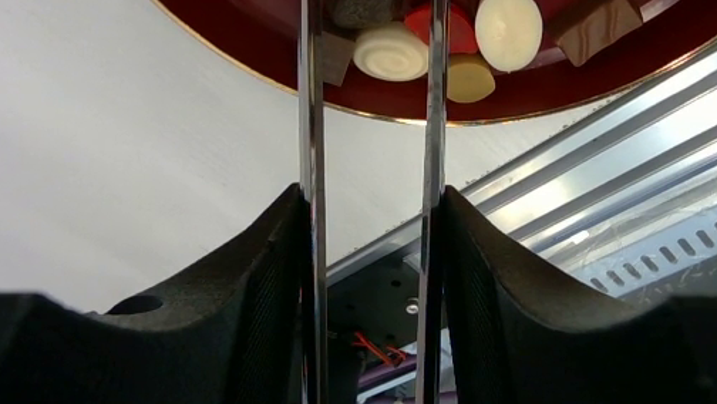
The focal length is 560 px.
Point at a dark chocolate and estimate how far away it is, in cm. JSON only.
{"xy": [602, 17], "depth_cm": 22.6}
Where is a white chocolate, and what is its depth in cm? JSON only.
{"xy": [507, 22], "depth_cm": 22.6}
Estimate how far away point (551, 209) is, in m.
0.314
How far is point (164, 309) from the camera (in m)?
0.070
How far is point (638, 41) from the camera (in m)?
0.237
